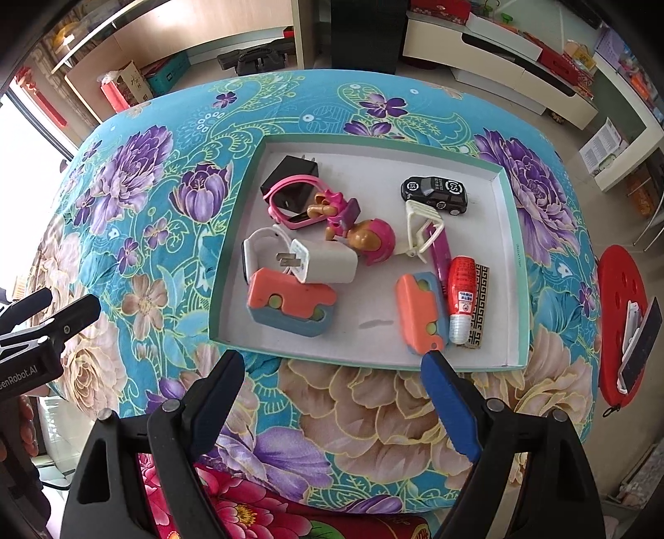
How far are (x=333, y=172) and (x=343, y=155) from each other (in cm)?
2.8

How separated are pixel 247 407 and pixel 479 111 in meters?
0.505

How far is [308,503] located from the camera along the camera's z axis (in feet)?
0.587

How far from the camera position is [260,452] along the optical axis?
0.192 meters

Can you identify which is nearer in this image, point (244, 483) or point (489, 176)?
point (244, 483)

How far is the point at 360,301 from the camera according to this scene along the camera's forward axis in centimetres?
22.5

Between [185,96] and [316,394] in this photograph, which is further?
[185,96]

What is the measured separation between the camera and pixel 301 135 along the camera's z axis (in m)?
0.246

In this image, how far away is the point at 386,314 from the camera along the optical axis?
221mm

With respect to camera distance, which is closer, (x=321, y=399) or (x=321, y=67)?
(x=321, y=399)

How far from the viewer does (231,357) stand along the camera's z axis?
100mm

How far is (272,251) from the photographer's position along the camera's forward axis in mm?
239

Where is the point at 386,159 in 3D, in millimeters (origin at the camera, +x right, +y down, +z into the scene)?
(64, -145, 264)

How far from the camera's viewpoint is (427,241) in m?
0.225

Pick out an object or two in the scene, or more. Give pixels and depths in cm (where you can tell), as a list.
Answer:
- red stool [618,315]
- low TV cabinet [498,54]
- white charger [328,263]: 18.6 cm
- shallow teal-edged tray [513,257]: 22.0 cm
- red glue bottle [463,299]: 19.1 cm
- pink watch [291,199]: 23.0 cm

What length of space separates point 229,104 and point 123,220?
23.3 cm

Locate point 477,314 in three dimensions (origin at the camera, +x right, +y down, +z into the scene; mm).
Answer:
(132, 27, 202)

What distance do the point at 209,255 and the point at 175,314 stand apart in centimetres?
7.2
